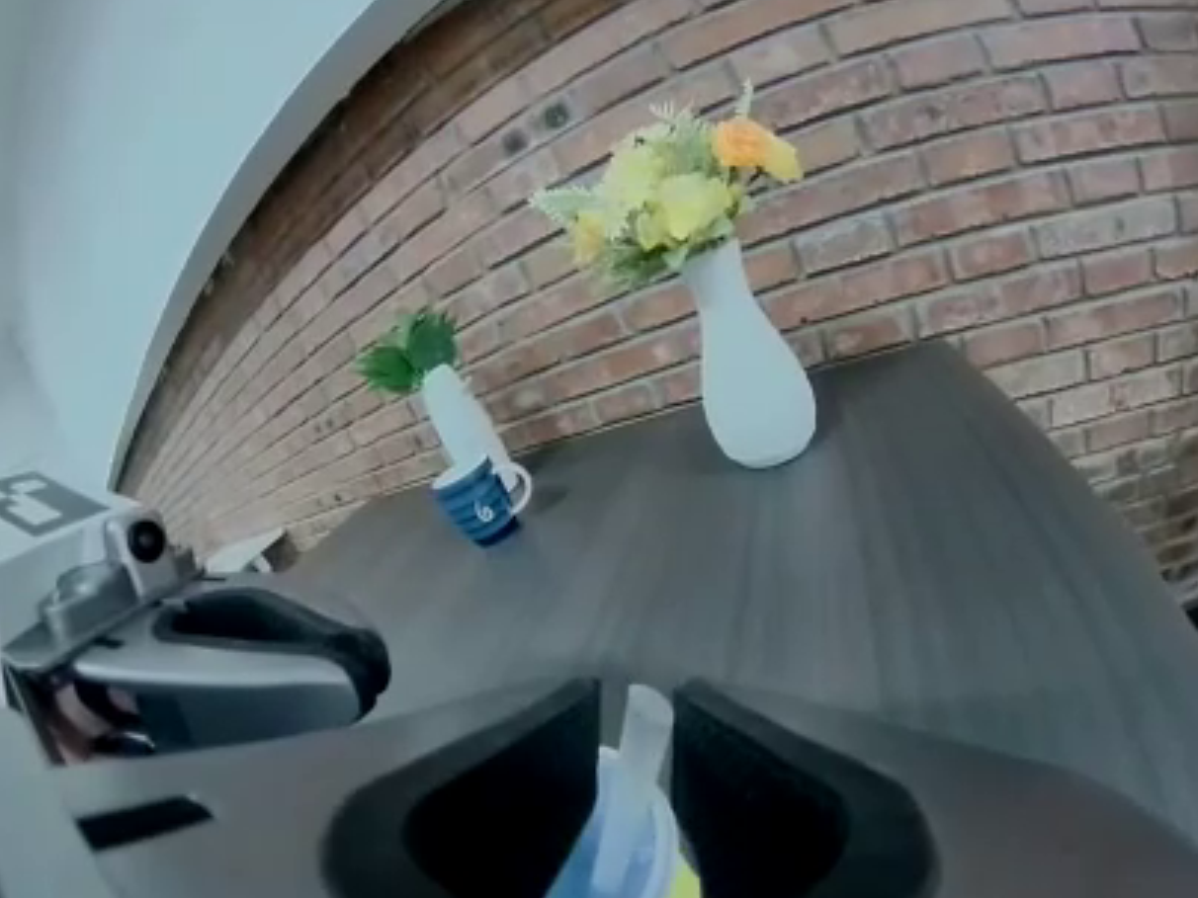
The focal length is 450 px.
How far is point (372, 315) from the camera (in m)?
0.755
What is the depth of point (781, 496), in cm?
36.9
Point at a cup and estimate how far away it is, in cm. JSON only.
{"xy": [472, 493], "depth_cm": 49.0}
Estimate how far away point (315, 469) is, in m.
1.056
